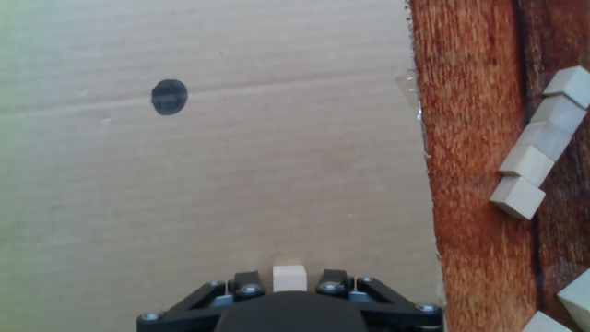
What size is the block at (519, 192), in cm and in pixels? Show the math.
Real span ≈ 2.4 cm
Endpoints: (507, 212), (528, 181)
Span in the image = sqrt((528 - 507)^2 + (212 - 181)^2) = 37 px
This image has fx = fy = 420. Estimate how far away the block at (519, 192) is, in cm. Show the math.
Depth = focal length * real span / span in the image = 420 * 2.4 / 37 = 27.2 cm
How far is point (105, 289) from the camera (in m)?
0.26
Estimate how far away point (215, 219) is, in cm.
25.8
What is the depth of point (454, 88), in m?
0.28
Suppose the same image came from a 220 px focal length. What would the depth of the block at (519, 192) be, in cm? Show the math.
Depth = focal length * real span / span in the image = 220 * 2.4 / 37 = 14.3 cm
